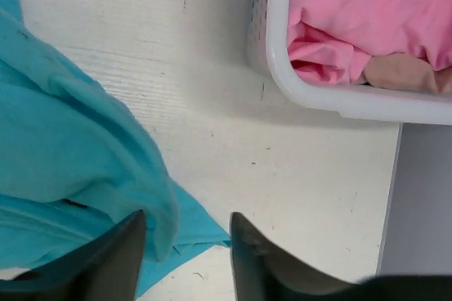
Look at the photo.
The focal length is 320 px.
### What's the distance between the gripper's fingertips and the teal cloth seen at (x=35, y=137) in inches? Just the number.
5.2

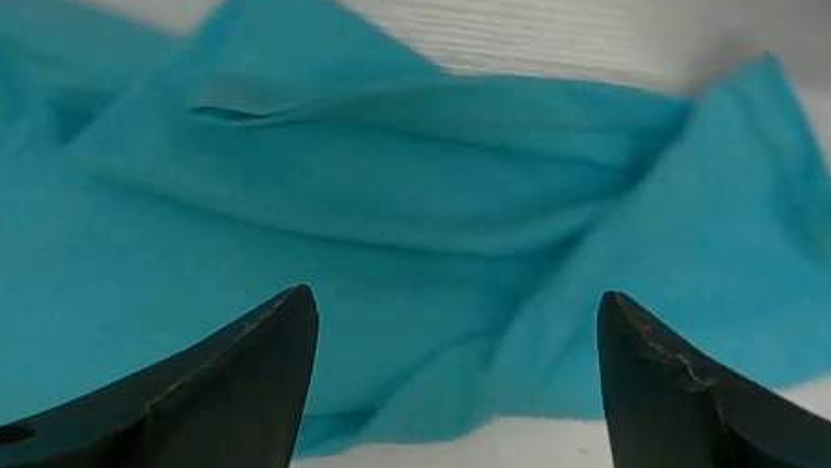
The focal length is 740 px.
### What's the distance between the gripper's fingertips and the teal cloth seen at (x=107, y=182) in inches? Just the number.
6.7

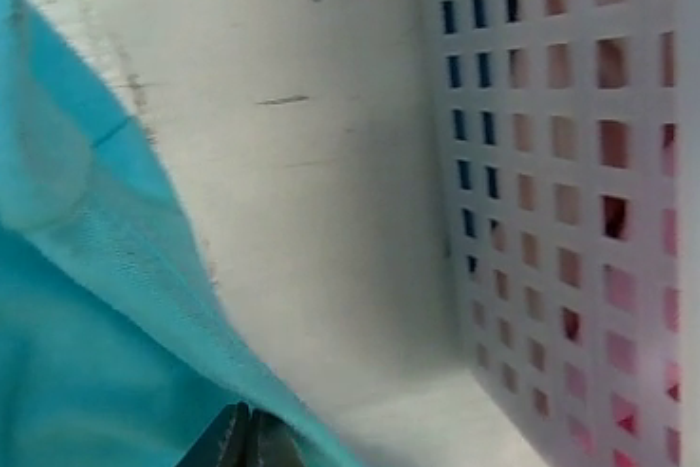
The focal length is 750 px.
### What's the distance between the gripper's fingertips and the white slotted basket seen at (x=579, y=57) in inches? Just the number.
3.4

